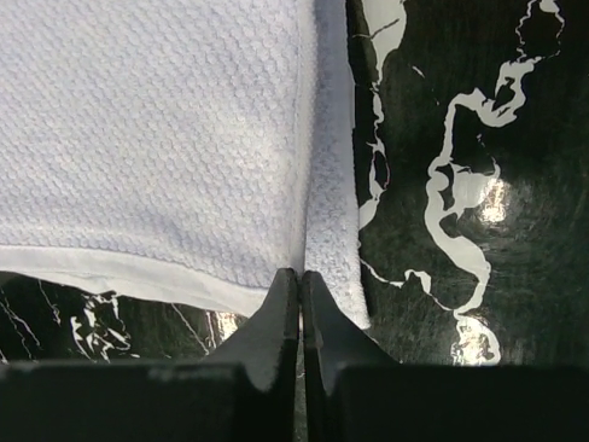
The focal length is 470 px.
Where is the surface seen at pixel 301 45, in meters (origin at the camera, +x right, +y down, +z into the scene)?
(0.002, -0.055, 0.148)

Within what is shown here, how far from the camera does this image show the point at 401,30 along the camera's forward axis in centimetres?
14.4

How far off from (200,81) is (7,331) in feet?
0.908

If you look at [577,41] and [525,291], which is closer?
[577,41]

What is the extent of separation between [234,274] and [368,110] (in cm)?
8.1

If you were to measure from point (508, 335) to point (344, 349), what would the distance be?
0.417ft

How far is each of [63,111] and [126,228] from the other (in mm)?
53

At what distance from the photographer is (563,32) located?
0.422ft

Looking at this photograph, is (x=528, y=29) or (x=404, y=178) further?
(x=404, y=178)

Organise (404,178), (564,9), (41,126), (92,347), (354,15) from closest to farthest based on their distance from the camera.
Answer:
1. (564,9)
2. (354,15)
3. (404,178)
4. (41,126)
5. (92,347)

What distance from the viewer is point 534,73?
0.136m

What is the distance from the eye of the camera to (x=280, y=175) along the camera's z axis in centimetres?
16.7

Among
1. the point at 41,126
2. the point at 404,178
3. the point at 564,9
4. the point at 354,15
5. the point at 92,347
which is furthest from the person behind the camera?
the point at 92,347

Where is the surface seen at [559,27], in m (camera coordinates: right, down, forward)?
(0.074, -0.054, 0.128)

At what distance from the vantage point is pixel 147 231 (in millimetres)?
198

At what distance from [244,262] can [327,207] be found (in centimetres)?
3.9

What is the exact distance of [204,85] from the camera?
16.6 cm

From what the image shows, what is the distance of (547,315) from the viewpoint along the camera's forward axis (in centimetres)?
17.4

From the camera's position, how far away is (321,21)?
0.480ft

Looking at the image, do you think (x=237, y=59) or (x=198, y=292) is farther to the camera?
(x=198, y=292)

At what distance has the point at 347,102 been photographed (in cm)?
15.8

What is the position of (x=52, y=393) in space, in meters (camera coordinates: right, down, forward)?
(-0.017, 0.012, 0.033)
